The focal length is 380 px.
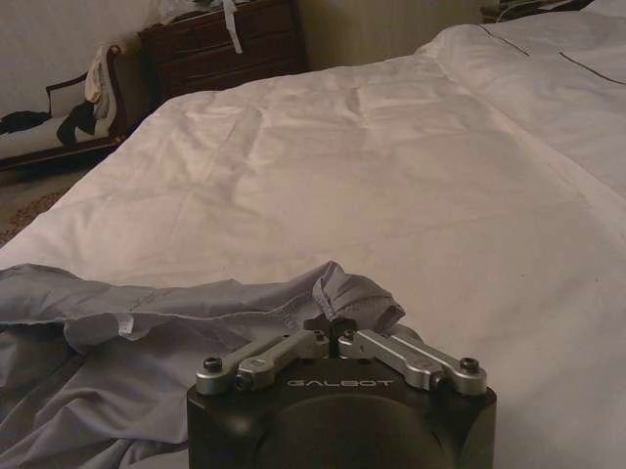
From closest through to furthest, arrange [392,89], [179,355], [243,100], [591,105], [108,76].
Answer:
1. [179,355]
2. [591,105]
3. [392,89]
4. [243,100]
5. [108,76]

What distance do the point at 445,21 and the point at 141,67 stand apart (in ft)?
8.262

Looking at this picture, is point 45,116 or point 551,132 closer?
point 551,132

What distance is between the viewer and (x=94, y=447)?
318 mm

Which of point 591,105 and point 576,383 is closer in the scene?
point 576,383

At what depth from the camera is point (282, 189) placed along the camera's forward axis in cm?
71.5

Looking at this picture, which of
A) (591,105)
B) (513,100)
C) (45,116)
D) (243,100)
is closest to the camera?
(591,105)

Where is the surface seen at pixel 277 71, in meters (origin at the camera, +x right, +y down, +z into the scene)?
(-0.238, -1.256, 2.888)

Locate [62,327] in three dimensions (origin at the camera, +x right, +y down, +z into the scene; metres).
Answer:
(-0.252, 0.092, 0.387)

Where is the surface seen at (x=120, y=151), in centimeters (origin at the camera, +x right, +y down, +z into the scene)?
(-57.0, -26.0, 115.3)

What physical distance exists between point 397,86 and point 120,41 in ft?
7.723

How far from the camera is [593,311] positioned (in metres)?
0.360

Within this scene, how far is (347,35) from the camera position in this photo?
3.247 metres

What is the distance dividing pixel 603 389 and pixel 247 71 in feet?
10.004

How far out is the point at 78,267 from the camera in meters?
0.648

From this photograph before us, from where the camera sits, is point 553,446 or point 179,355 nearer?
point 553,446

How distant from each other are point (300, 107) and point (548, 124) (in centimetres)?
69.1

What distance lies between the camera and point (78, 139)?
293.6 centimetres

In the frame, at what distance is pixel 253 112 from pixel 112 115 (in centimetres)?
218.9

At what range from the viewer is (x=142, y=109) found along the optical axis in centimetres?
311.5

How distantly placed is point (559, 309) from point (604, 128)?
0.335 metres

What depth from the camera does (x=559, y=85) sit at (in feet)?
2.325

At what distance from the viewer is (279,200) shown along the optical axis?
0.680m
